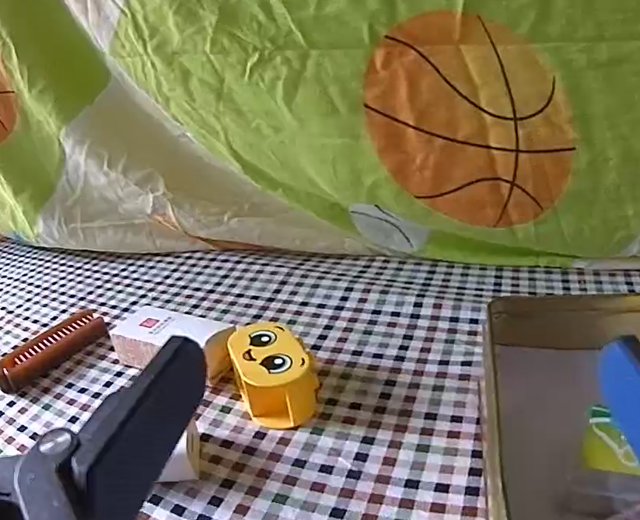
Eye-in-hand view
> Check whether the spot at (148, 165) lies at a greater depth than the spot at (274, 378).
yes
> From where this photo was taken, how far away is the spot at (571, 218) (meters)? Number only.
0.325
> Find the real distance, not the image one, between the spot at (65, 85) and the spot at (571, 218). In meters, please. Number only.
0.475
